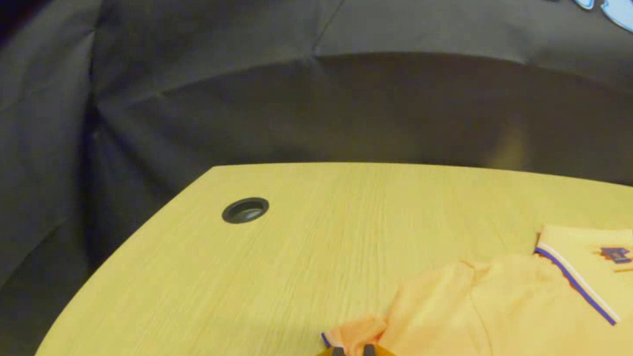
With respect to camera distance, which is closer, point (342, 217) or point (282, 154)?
point (342, 217)

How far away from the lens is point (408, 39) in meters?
0.347

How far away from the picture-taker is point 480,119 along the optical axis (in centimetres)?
36.4

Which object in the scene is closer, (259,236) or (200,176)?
(259,236)

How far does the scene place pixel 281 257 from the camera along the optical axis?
0.271m

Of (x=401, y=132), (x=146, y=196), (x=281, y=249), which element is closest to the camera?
(x=281, y=249)

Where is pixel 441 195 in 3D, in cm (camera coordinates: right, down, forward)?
(16.5, 2.1, 34.3)

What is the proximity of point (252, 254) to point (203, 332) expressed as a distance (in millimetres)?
111

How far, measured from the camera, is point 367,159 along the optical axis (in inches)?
17.61

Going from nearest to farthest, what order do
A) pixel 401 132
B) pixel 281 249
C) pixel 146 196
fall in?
pixel 281 249, pixel 401 132, pixel 146 196

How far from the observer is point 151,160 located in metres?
0.572

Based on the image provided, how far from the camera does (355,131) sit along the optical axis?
435 millimetres

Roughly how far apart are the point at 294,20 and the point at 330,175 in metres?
0.297

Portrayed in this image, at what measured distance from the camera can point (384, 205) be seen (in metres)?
0.336

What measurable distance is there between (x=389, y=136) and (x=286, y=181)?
0.177m

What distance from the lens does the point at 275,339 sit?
178 millimetres

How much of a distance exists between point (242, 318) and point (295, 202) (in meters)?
0.195

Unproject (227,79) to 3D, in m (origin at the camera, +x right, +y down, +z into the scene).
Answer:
(-0.160, -0.203, 0.454)

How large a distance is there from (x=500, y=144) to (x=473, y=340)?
35.0 cm

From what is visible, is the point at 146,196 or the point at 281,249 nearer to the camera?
the point at 281,249

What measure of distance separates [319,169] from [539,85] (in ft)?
1.287

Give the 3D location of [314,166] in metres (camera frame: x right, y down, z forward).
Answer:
(-0.004, -0.023, 0.467)

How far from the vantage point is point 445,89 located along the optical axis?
363 millimetres
